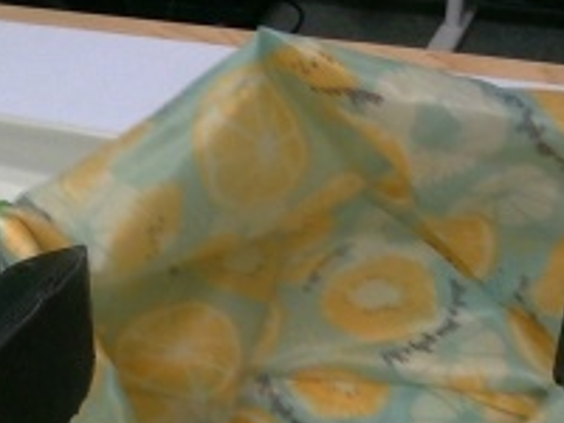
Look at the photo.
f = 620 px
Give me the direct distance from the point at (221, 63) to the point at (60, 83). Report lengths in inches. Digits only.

11.5

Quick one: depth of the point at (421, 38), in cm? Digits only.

172.4

